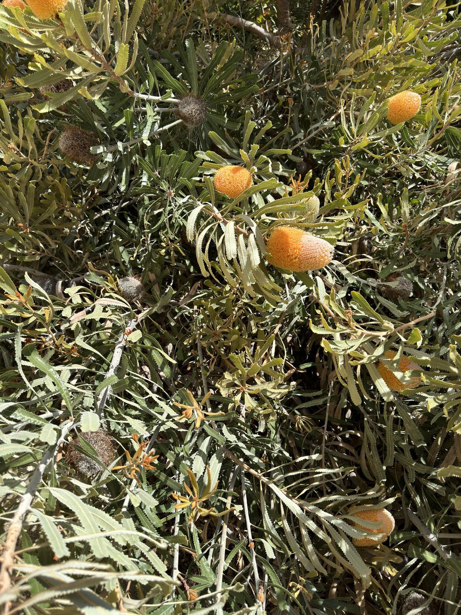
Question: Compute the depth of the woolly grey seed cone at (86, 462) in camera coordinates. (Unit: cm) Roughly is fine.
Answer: around 87 centimetres

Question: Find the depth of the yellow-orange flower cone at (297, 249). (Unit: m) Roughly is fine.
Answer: around 0.82 metres

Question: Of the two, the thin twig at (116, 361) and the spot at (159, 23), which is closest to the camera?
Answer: the thin twig at (116, 361)

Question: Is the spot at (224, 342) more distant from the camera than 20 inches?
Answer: yes

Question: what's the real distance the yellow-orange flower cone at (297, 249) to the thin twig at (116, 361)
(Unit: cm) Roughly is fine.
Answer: around 35 centimetres

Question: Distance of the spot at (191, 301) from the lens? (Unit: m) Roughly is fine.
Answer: around 1.10 metres

